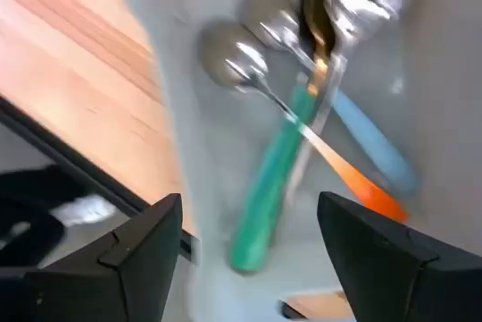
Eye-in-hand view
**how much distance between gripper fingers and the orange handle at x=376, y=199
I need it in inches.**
about 4.1 in

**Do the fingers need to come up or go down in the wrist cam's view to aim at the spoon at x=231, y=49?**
up

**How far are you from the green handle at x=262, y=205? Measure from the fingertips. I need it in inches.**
about 3.0 in

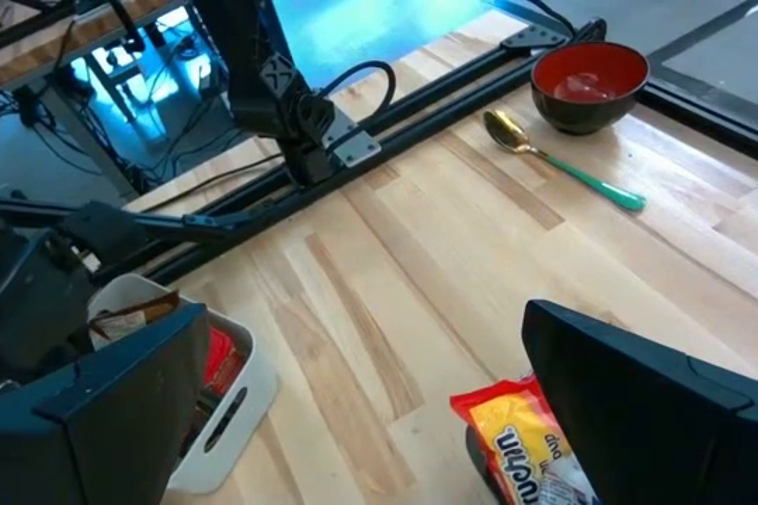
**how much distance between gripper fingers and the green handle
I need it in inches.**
about 17.6 in

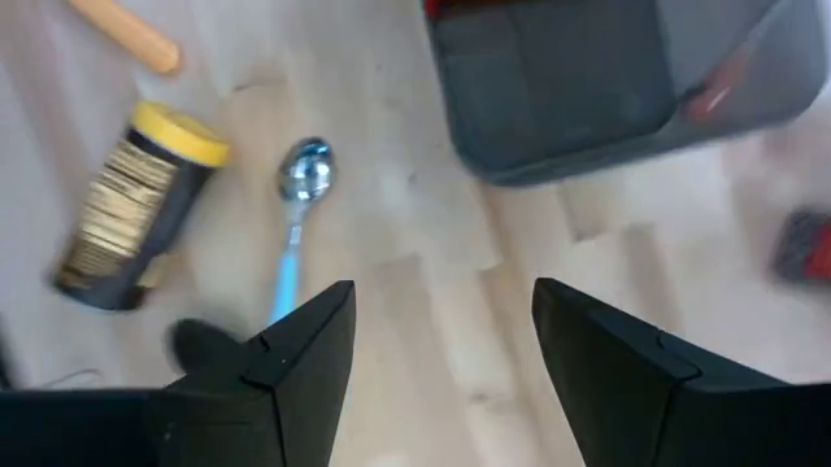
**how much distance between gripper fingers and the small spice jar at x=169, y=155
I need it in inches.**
about 6.8 in

